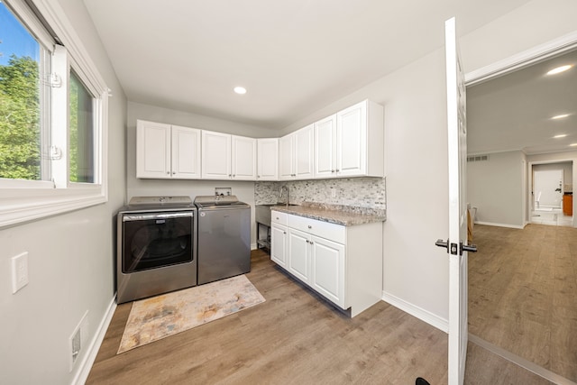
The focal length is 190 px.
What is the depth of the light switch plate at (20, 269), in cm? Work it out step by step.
Edges: (19, 253), (20, 290)
True size: about 13.4 cm
Size in the image = sqrt((20 - 19)^2 + (290 - 253)^2) = 37 px
Distance from the camera = focal length * true size / size in the image = 190 * 13.4 / 37 = 68.8 cm
